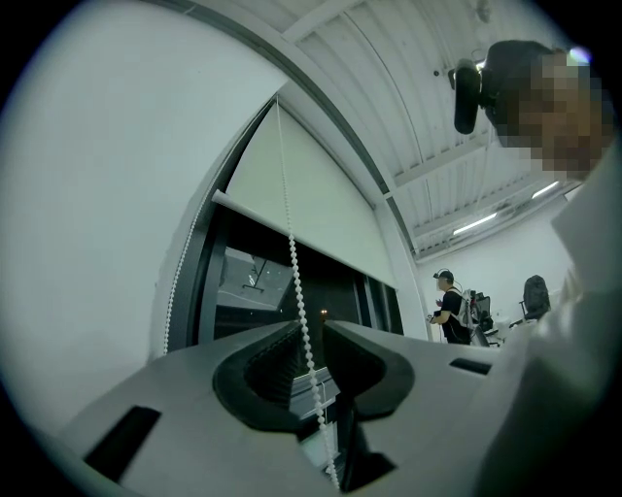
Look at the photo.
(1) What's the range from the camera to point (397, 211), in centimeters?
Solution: 179.7
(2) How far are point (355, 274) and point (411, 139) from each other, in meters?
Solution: 1.539
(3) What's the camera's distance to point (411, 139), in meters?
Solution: 1.109
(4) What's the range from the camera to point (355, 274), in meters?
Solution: 0.751
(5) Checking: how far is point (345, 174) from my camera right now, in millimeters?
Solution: 1140
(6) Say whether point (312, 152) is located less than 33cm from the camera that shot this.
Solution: No.
